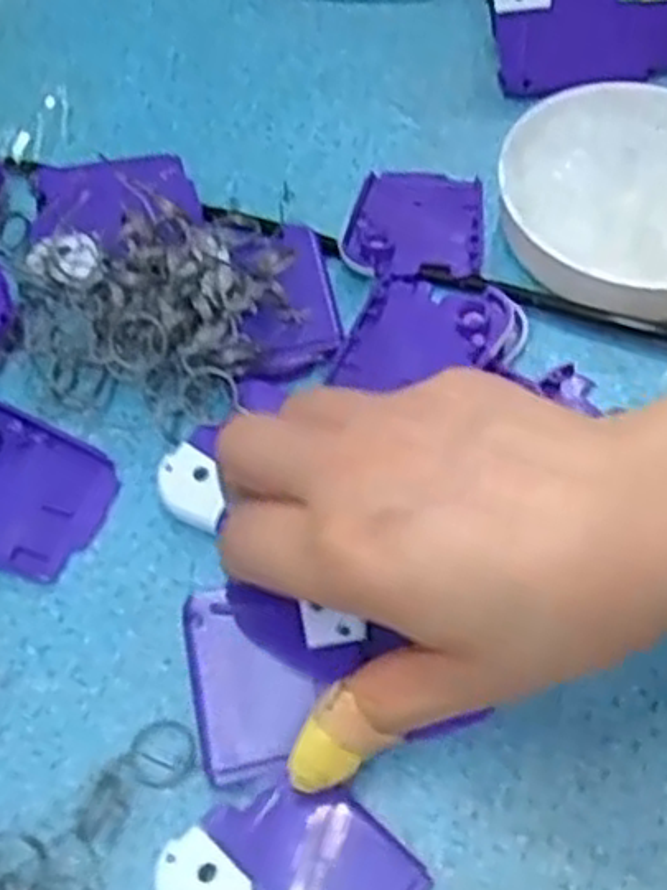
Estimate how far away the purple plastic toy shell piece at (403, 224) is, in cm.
38.8
